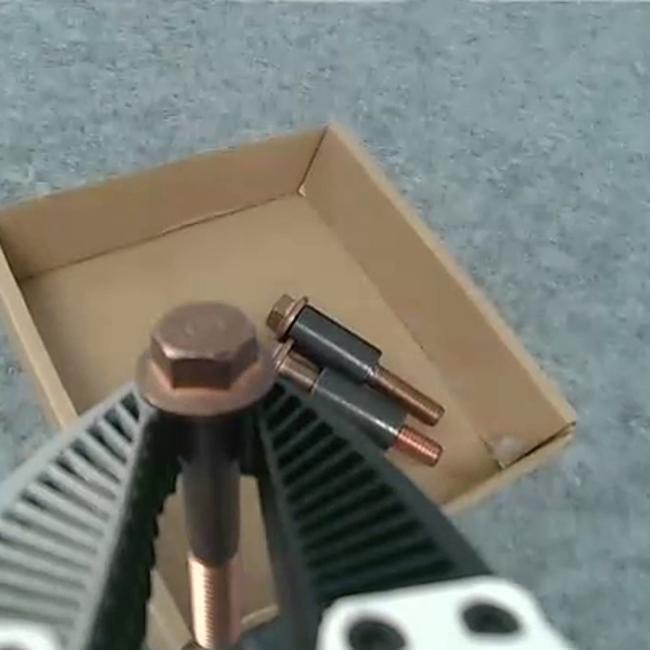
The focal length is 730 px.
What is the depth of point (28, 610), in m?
0.081
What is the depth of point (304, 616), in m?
0.079
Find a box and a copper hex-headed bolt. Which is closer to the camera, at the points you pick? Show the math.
Box: at (295, 215), depth ≈ 33.8 cm
Copper hex-headed bolt: at (321, 339), depth ≈ 27.5 cm
Depths: 27.5 < 33.8
Answer: copper hex-headed bolt
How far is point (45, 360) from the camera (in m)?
0.219
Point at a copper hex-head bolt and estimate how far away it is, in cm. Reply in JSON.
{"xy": [204, 368], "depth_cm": 10.5}
